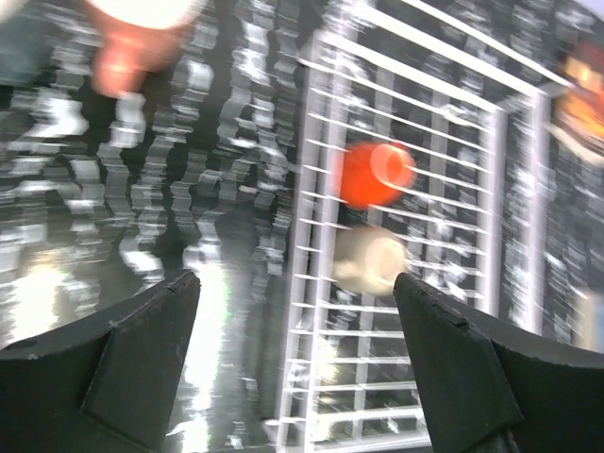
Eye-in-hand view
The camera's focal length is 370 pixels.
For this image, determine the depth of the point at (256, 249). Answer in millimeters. Approximately 377 millimeters.
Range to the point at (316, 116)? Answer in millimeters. 414 millimeters from the camera.
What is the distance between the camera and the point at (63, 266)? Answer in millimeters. The point at (63, 266) sits about 305 millimeters away.
